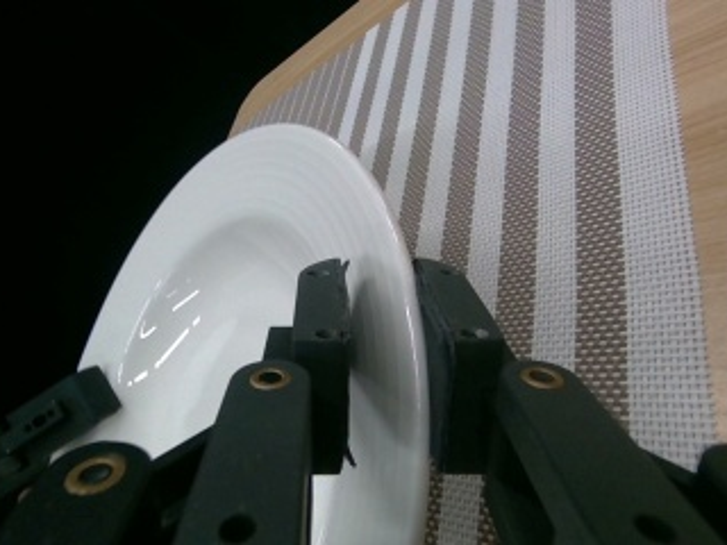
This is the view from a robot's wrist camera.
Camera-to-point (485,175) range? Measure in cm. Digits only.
16.7
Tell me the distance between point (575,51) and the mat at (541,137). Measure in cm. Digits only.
3.3
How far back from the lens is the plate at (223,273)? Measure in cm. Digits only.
19.5
